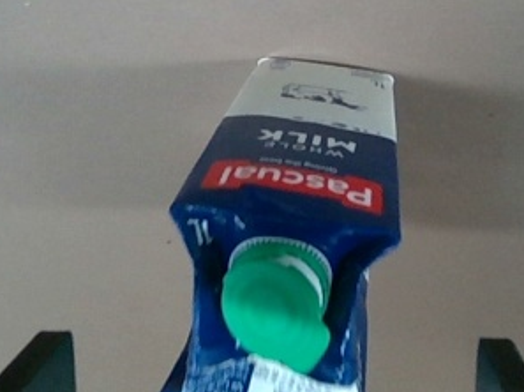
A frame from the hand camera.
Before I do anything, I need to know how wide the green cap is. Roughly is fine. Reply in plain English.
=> Maybe 3 cm.
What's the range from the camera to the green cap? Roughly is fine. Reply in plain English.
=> 18 cm.
